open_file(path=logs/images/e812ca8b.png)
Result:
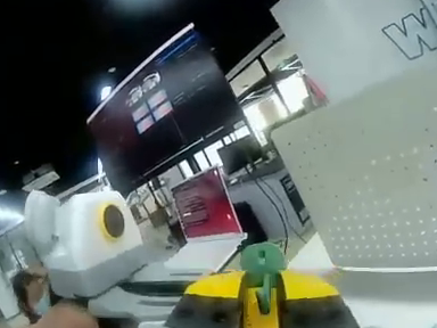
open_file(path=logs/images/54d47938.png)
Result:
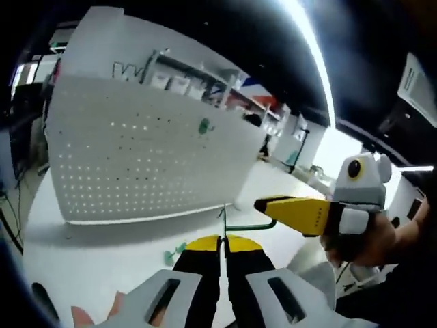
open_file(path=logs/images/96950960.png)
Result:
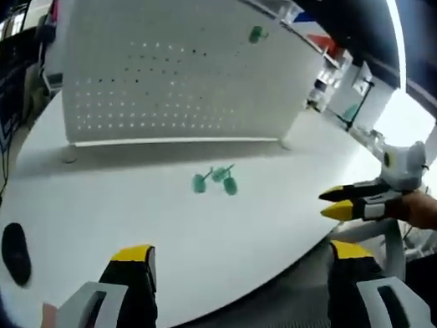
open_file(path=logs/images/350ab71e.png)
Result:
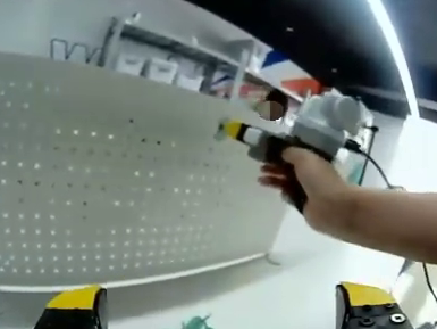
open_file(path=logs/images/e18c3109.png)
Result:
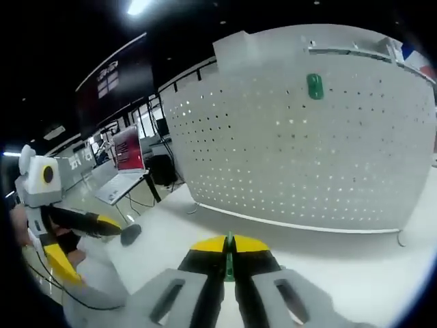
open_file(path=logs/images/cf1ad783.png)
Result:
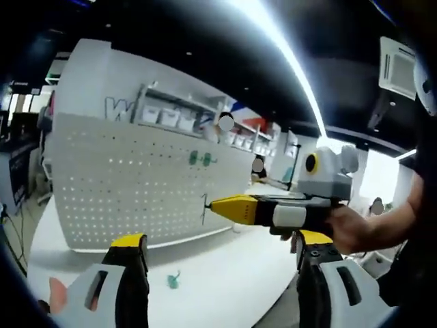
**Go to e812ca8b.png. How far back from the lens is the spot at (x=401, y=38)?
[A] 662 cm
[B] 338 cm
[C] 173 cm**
[C] 173 cm

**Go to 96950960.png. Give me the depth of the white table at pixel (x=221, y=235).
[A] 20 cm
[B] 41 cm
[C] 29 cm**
[C] 29 cm

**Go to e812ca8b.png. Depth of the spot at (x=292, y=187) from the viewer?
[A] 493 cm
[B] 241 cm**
[B] 241 cm

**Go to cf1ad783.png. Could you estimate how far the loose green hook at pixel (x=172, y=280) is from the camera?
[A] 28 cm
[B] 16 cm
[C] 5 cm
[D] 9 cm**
[A] 28 cm

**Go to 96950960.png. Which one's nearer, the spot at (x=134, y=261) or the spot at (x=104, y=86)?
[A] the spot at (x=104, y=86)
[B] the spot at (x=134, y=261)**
[B] the spot at (x=134, y=261)

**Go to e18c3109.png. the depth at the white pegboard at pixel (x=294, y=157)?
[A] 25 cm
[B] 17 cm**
[A] 25 cm

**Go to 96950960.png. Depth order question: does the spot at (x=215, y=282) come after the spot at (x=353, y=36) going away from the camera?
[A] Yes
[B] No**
[B] No

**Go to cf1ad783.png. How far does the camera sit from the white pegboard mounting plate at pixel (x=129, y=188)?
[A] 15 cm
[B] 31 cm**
[B] 31 cm

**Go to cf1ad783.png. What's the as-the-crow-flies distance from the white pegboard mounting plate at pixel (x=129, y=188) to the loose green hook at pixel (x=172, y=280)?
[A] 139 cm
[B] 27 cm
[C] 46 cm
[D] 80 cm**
[B] 27 cm

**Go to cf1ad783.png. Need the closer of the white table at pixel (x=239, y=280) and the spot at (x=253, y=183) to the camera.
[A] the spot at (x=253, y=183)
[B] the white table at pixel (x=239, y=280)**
[B] the white table at pixel (x=239, y=280)

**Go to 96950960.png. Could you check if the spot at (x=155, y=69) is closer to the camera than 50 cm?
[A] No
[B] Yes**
[B] Yes

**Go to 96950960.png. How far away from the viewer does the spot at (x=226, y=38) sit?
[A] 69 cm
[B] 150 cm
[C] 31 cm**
[C] 31 cm

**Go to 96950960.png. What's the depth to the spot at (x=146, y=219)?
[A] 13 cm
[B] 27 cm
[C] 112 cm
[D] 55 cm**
[B] 27 cm

